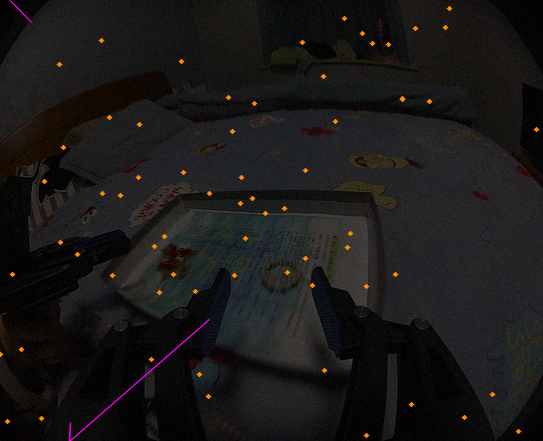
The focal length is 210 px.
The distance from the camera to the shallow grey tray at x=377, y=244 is 17.0 cm.
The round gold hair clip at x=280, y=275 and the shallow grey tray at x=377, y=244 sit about 9.6 cm from each other.
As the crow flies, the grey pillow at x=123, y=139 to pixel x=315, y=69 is 184.8 cm.
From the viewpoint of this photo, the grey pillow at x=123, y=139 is 73.8 cm away.
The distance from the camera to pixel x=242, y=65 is 178.4 cm.
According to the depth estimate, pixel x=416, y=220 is 21.4 cm from the camera.
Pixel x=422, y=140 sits 42.8 cm from the camera.
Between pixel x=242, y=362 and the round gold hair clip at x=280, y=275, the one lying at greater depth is the round gold hair clip at x=280, y=275.
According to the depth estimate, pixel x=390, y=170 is 32.9 cm from the camera.
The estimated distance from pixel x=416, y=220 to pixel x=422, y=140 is 39.1 cm.
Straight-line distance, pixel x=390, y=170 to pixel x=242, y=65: 222.8 cm.
